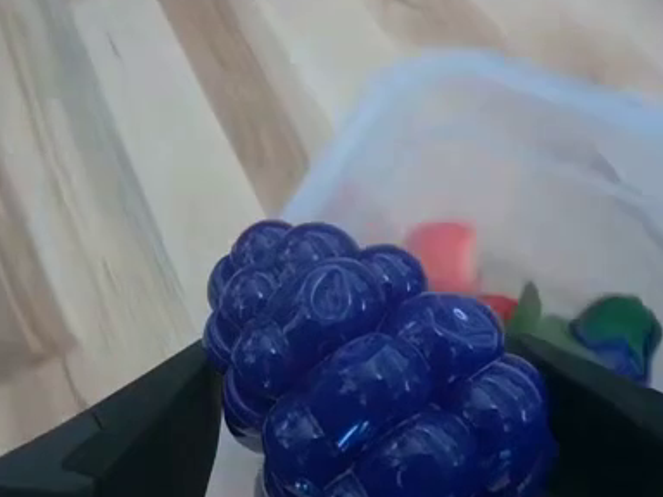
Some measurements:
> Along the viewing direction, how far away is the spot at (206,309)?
224 millimetres
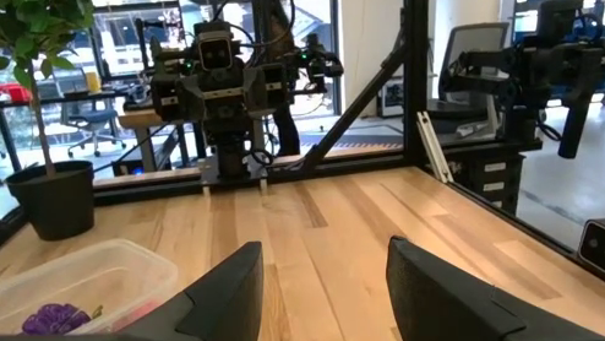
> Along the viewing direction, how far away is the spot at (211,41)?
574 millimetres
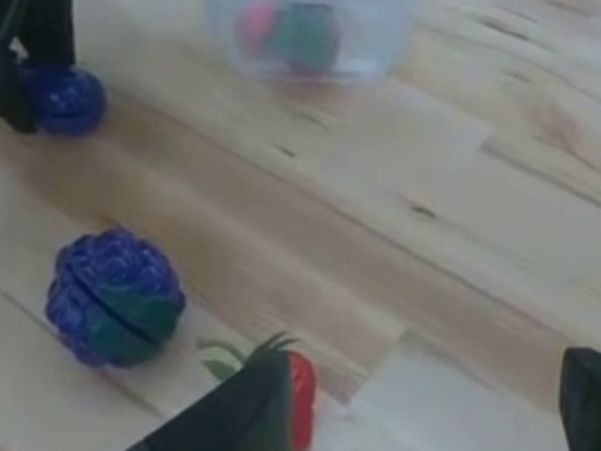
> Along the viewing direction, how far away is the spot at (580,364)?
96 millimetres
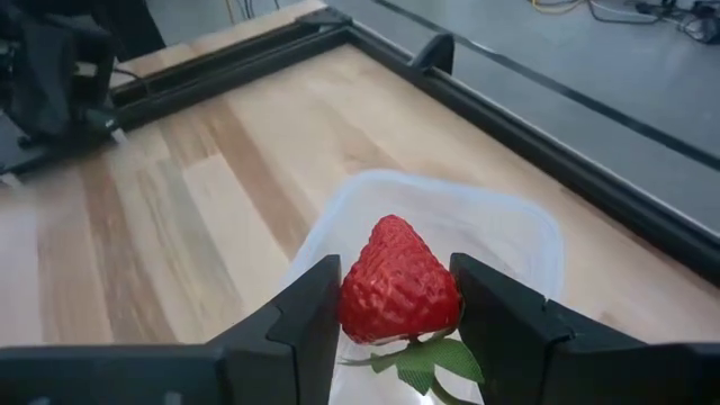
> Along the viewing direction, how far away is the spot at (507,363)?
73 millimetres
